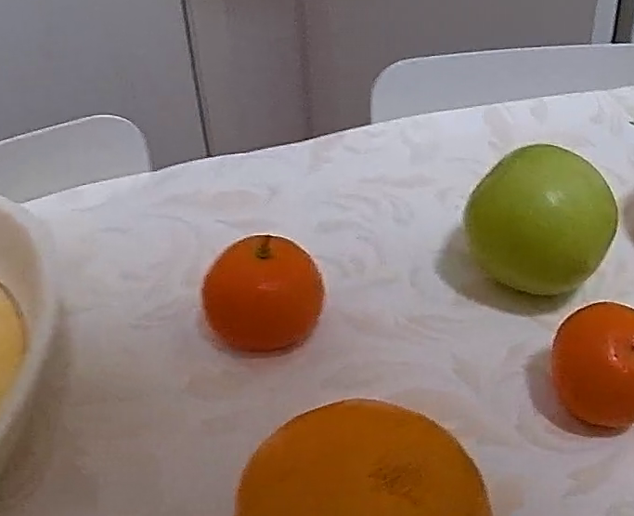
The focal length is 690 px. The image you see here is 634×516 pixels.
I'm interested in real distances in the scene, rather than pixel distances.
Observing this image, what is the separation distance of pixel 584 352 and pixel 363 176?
0.142 metres

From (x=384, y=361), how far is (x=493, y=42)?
16.37 inches

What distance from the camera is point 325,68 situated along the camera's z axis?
1109mm

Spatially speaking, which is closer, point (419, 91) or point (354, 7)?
point (419, 91)

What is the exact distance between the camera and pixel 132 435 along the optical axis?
0.658 ft

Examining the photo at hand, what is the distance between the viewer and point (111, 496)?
0.184 meters

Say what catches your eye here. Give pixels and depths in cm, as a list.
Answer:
- plate (2, 223): 24.3 cm

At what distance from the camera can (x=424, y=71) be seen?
0.314 meters

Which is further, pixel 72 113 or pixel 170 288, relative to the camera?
pixel 72 113

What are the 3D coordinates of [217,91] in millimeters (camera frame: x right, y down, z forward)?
(-178, -304, 1226)

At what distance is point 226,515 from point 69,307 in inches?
4.34

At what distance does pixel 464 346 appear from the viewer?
0.223 m

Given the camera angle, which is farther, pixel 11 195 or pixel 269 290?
pixel 11 195

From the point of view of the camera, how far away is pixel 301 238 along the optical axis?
0.270 meters

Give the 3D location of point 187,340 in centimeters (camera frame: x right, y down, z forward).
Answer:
(-4.4, 2.7, 23.1)

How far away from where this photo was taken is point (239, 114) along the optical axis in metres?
1.269

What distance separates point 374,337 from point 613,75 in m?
0.221

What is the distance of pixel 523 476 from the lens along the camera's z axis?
0.599 ft
